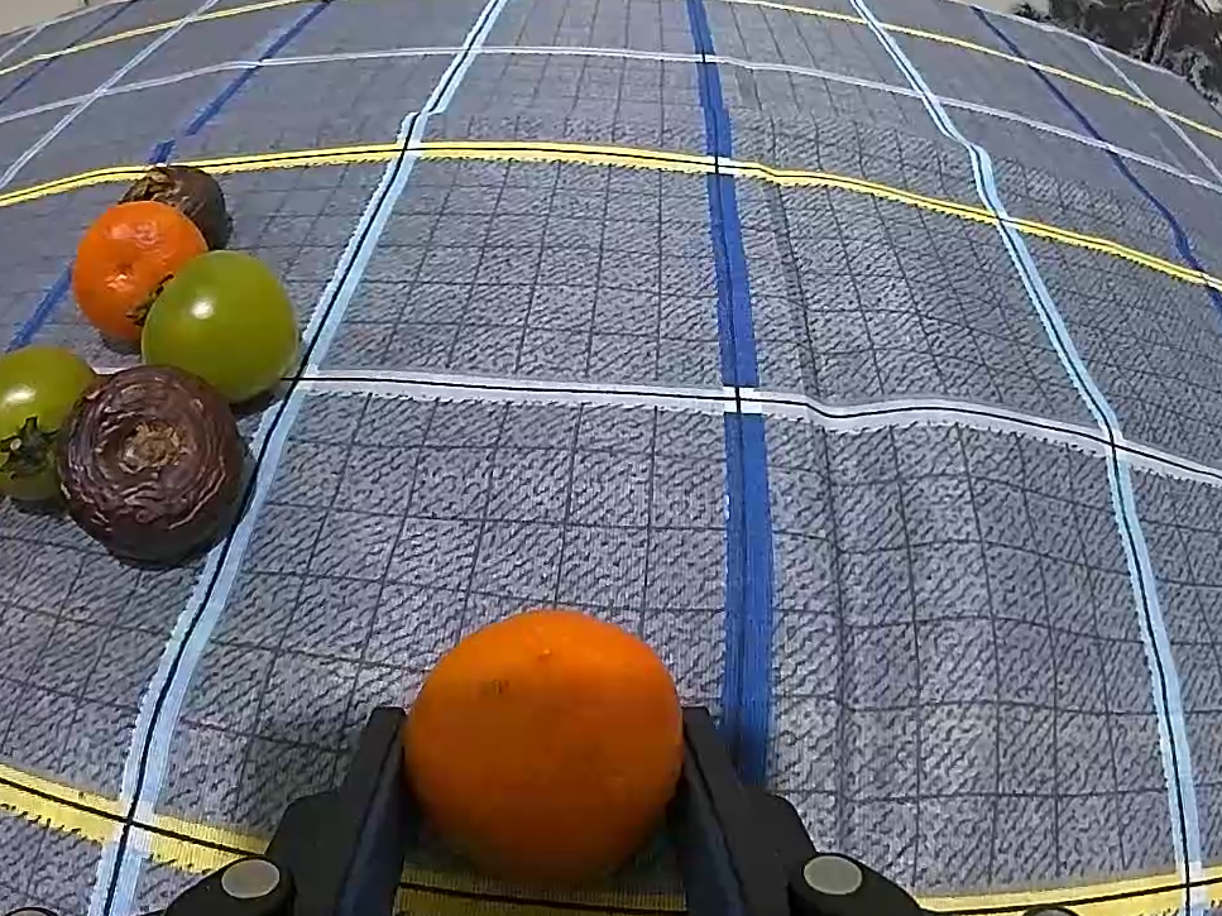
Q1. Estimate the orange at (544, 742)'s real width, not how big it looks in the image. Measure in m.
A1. About 0.037 metres.

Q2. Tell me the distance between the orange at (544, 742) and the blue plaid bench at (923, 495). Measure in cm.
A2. About 10.4 centimetres.

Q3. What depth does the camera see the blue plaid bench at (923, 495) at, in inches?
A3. About 5.9 inches.

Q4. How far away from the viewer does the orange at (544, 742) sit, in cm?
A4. About 9.4 centimetres.

